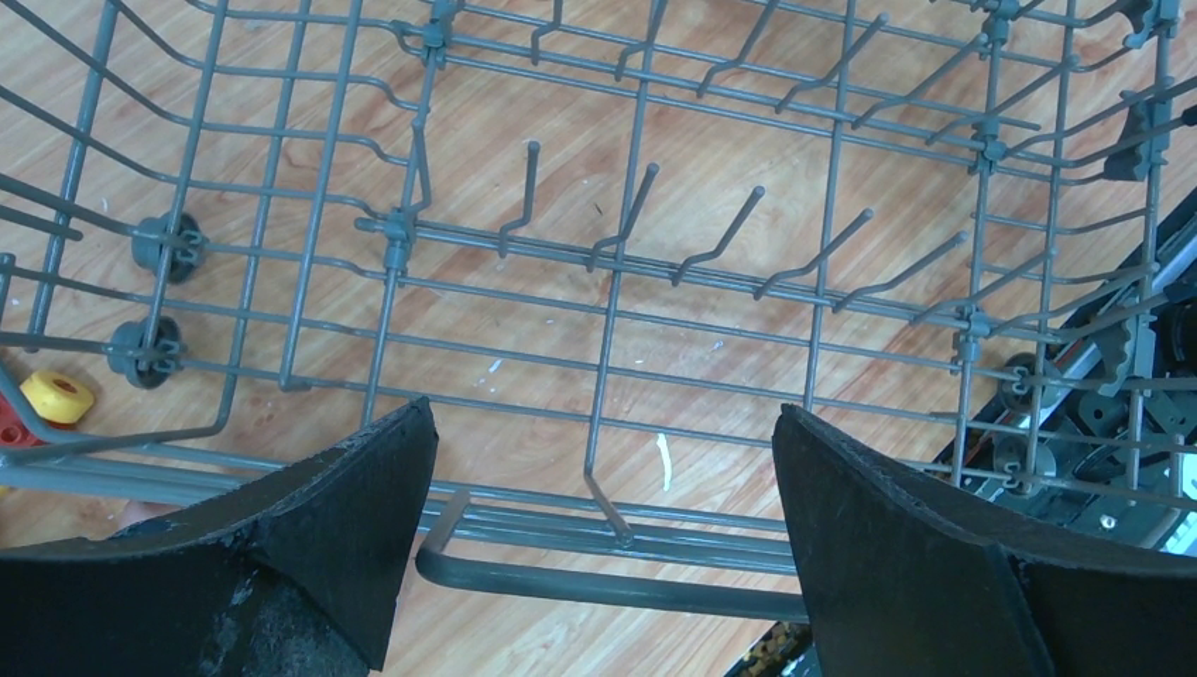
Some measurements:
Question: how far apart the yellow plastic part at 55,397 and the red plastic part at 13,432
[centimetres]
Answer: 2.1

